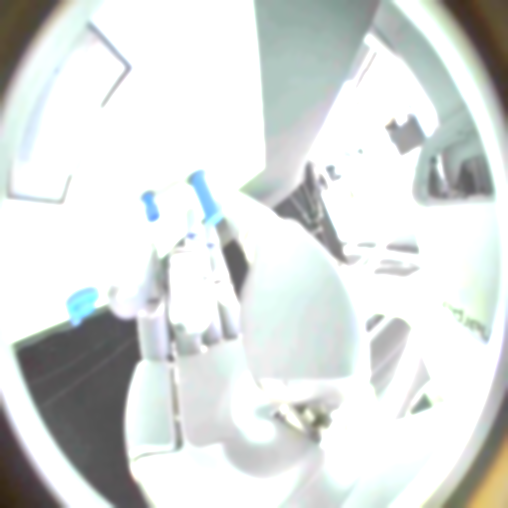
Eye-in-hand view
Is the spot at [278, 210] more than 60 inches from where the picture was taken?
no
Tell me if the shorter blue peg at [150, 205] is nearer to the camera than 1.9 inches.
no
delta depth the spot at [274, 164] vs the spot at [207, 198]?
4.8 inches
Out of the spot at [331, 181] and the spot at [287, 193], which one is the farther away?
the spot at [331, 181]
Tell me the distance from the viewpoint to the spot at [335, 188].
104.9 inches
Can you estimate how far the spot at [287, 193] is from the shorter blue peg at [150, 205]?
21.0 inches
